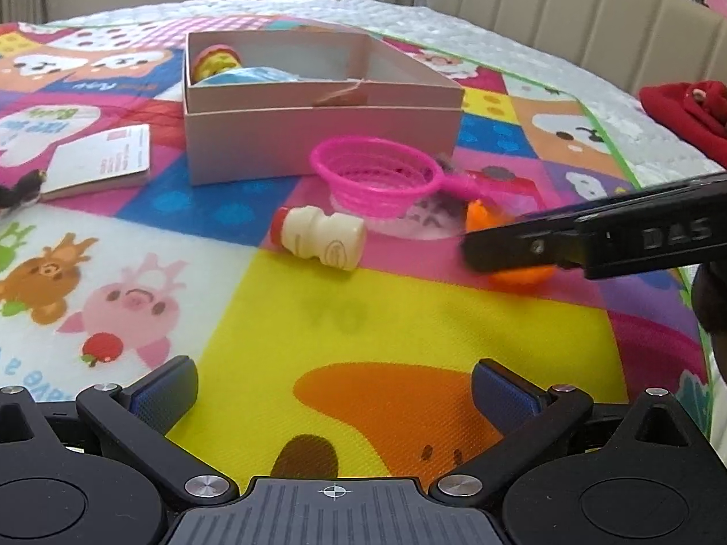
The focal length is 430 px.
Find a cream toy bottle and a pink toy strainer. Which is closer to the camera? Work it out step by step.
Cream toy bottle: at (336, 237), depth ≈ 19.5 cm
Pink toy strainer: at (393, 172), depth ≈ 28.3 cm
Depths: 19.5 < 28.3
Answer: cream toy bottle
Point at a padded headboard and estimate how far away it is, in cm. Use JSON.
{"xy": [633, 32], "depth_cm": 81.4}
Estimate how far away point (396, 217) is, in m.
0.251
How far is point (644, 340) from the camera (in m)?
0.187
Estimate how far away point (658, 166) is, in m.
0.443
